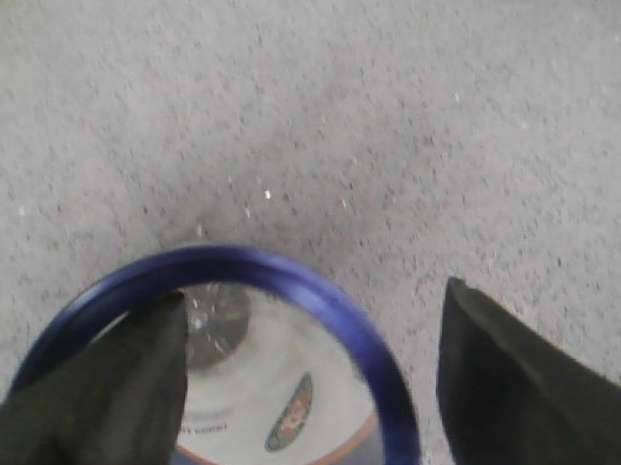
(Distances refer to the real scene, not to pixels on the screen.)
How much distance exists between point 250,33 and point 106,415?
0.325 meters

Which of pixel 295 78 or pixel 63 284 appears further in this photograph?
pixel 295 78

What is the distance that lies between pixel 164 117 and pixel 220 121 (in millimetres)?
32

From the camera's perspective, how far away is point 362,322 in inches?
4.64

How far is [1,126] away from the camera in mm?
343

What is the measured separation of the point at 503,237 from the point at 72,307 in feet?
0.928

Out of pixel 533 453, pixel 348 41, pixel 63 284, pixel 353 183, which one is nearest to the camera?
pixel 533 453

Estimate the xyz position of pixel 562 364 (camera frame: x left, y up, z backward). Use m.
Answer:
(-0.035, -0.018, -0.086)

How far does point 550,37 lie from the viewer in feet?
1.276

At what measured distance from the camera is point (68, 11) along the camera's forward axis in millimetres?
363

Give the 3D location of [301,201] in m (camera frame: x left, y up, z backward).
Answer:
(0.005, 0.018, -0.348)

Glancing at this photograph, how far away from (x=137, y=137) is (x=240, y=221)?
7.8cm

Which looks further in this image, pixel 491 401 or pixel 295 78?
pixel 295 78

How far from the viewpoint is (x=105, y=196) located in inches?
13.33

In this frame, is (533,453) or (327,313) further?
(327,313)

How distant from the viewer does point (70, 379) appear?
3.28 inches

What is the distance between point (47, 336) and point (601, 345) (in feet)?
1.021

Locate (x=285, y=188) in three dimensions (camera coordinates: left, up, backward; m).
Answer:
(0.014, 0.026, -0.349)

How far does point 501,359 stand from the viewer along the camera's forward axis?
0.091 meters

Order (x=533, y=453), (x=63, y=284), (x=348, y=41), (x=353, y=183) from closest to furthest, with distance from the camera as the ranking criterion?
(x=533, y=453)
(x=63, y=284)
(x=353, y=183)
(x=348, y=41)

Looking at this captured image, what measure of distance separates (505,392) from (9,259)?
0.990 feet

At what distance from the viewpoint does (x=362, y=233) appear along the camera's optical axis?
0.346 metres

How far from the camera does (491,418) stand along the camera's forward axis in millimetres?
95
